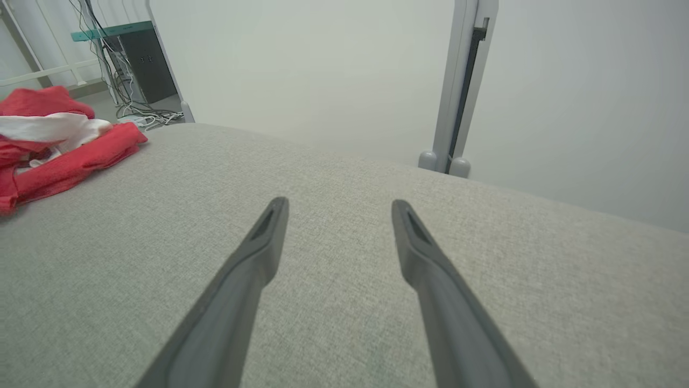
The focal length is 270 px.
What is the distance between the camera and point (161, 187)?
0.295 m

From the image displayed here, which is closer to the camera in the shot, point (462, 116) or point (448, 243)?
point (448, 243)

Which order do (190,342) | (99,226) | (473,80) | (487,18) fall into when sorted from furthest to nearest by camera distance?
(473,80)
(487,18)
(99,226)
(190,342)

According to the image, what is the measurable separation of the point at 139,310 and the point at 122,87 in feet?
6.680

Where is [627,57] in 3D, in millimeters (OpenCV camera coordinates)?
(408, -191, 350)

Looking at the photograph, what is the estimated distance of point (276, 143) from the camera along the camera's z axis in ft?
1.356

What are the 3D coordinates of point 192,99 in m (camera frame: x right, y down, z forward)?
(-0.559, -0.343, 0.976)

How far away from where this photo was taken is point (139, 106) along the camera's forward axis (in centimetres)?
162.6

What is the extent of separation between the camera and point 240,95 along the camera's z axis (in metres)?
0.828

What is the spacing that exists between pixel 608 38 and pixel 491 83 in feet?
0.530

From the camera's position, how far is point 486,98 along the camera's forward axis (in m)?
0.481

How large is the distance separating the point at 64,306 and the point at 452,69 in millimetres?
595

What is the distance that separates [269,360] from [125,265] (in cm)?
14.9

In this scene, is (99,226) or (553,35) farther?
(553,35)

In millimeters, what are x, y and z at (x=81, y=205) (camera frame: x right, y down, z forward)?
(-287, 15, 279)

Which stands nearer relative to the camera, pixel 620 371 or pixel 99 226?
pixel 620 371

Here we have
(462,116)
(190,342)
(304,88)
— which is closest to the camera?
(190,342)

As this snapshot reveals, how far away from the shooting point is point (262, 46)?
0.680m

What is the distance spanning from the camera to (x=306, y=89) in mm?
684

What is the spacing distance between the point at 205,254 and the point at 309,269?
0.086m

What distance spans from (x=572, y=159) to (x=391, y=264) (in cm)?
46.8

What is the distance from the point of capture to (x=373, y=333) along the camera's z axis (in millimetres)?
150

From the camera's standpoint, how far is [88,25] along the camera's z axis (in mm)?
1333
